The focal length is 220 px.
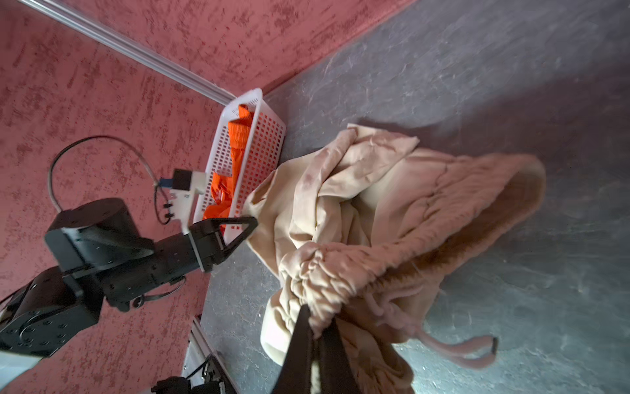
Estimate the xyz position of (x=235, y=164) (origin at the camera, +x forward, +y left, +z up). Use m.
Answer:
(0.460, 0.158, 0.054)

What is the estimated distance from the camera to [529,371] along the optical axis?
0.604 ft

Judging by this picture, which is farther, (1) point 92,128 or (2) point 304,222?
(1) point 92,128

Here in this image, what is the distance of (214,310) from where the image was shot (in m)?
0.654

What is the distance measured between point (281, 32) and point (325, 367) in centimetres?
59.0

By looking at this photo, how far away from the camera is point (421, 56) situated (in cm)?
32.5

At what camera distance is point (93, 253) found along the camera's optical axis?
0.798 feet

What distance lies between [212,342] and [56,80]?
2.469 feet

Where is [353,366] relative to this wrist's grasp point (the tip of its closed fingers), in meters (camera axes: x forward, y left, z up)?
(0.001, -0.019, -0.020)

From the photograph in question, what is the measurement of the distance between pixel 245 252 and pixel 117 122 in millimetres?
509

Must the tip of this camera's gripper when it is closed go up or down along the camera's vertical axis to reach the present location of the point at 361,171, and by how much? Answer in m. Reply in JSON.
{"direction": "up", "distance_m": 0.073}

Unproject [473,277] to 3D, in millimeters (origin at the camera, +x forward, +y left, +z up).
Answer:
(224, -166, -82)

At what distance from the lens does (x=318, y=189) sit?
0.280 meters

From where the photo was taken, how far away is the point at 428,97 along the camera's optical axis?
0.304m

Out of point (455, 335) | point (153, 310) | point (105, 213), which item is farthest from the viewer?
point (153, 310)

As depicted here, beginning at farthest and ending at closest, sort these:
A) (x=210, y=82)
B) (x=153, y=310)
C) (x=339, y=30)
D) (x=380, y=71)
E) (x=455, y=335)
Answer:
(x=210, y=82) → (x=153, y=310) → (x=339, y=30) → (x=380, y=71) → (x=455, y=335)

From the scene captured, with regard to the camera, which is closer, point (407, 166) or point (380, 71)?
point (407, 166)

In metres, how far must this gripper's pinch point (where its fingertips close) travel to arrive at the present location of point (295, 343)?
0.024

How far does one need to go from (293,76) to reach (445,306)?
59.5cm

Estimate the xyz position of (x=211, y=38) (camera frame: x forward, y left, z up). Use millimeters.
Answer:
(560, 253, 364)

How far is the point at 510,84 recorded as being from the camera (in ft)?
0.779

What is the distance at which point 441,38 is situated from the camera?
1.011ft

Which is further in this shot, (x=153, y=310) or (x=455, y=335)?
(x=153, y=310)

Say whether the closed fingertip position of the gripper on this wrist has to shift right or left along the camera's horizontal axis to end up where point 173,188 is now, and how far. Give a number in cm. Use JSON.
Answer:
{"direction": "left", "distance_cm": 20.1}

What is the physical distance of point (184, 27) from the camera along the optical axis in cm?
53.8

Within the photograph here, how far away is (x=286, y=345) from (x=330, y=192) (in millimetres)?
179

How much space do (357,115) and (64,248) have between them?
1.391 ft
